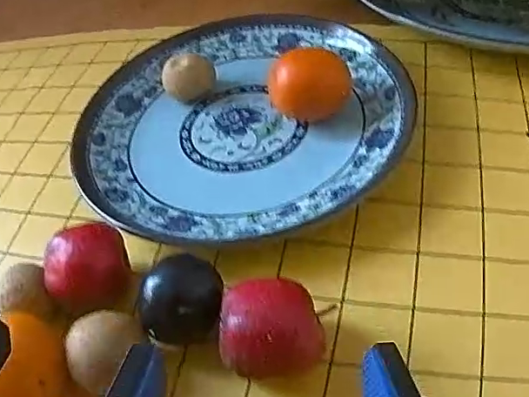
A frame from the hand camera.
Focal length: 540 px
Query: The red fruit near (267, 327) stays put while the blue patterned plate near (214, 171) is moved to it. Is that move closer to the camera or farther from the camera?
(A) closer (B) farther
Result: A
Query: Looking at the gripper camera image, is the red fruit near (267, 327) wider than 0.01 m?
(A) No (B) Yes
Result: B
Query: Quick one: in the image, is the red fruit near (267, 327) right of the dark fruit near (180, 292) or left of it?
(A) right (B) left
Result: A
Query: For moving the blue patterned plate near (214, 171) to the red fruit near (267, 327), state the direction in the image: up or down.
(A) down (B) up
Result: A
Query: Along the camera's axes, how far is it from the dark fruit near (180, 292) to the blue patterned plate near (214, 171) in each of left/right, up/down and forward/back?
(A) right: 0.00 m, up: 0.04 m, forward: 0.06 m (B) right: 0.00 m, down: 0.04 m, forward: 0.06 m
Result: A
